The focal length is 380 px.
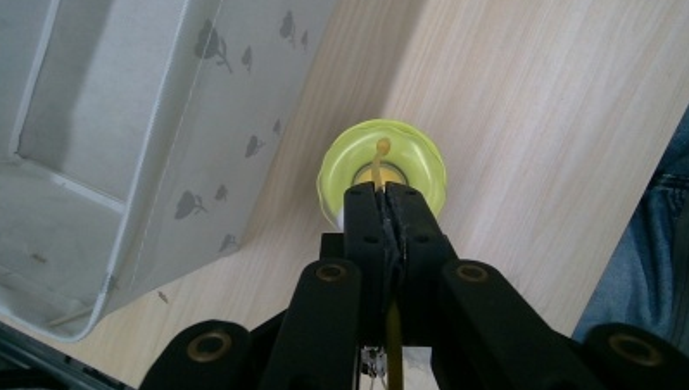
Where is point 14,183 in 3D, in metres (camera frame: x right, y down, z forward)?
(-0.307, -0.010, 0.349)

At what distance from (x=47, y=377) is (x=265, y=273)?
4.038 feet

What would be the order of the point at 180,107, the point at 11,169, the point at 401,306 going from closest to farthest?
the point at 401,306 < the point at 180,107 < the point at 11,169

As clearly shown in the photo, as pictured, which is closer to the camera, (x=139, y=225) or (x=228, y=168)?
(x=139, y=225)

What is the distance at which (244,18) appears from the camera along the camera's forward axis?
20.8 cm

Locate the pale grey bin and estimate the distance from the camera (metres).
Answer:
(154, 118), 0.170 metres

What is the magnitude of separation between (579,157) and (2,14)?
0.539 metres

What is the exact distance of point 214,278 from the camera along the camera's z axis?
0.384 meters

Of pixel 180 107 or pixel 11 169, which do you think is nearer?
pixel 180 107

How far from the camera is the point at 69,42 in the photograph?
0.380 metres

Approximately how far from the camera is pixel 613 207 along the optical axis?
327 mm

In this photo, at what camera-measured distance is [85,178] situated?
0.392 metres

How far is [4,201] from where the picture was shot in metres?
0.307

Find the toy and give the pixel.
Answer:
(413,157)

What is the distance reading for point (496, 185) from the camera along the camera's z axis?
0.340 metres

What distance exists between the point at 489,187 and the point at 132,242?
28.5 centimetres

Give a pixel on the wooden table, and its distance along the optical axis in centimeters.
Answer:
(534, 92), 32.8 centimeters

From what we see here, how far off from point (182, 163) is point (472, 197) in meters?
0.248

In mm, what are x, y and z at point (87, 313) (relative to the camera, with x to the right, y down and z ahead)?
(-145, 67, 211)

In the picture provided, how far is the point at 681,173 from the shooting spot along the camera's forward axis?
36.0 centimetres
